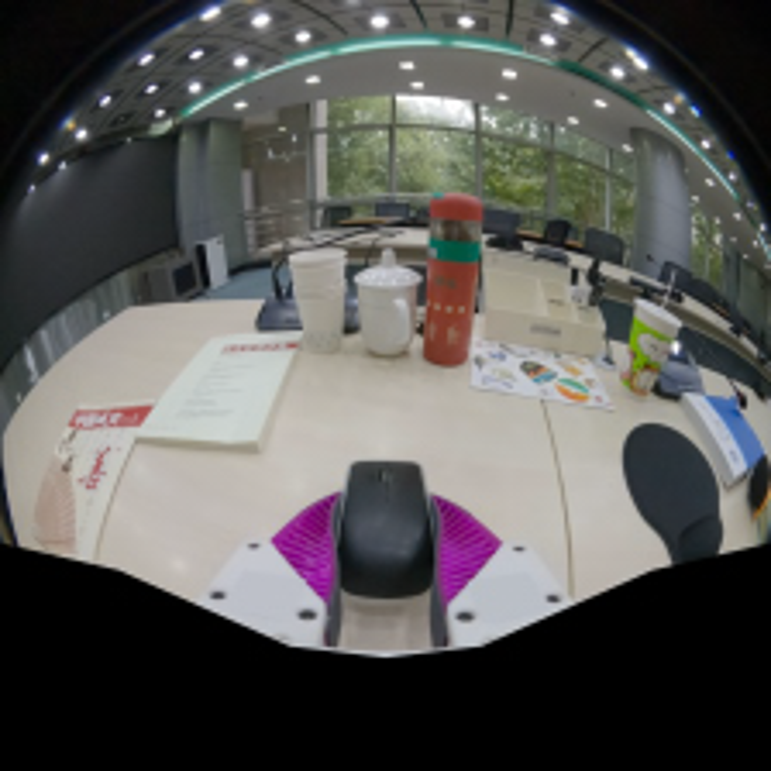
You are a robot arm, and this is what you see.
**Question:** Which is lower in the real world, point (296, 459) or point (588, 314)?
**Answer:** point (296, 459)

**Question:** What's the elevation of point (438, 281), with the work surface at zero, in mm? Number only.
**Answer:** 115

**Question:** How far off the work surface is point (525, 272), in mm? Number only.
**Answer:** 101

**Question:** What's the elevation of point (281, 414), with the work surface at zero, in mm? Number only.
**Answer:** 0

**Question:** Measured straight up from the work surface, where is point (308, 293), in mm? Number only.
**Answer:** 94

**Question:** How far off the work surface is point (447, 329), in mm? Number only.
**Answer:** 54

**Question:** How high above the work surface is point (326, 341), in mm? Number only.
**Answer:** 18

